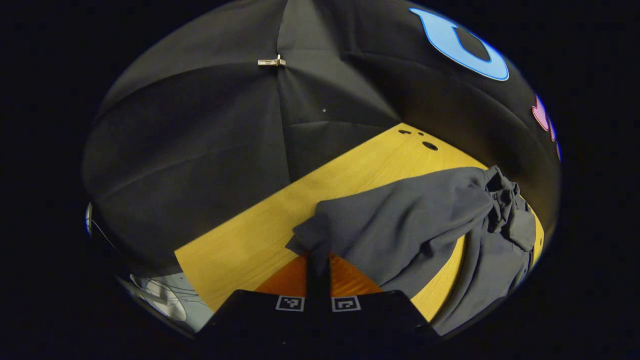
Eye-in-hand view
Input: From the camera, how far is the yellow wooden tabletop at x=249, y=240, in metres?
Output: About 0.165 metres.
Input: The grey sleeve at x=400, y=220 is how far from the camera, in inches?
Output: About 7.3 inches.
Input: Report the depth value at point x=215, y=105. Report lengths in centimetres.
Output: About 35.8 centimetres.
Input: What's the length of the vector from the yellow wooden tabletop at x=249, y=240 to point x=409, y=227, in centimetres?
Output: About 19.5 centimetres.
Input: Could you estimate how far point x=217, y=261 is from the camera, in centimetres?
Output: About 13.6 centimetres.
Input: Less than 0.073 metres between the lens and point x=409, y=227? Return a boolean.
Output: False
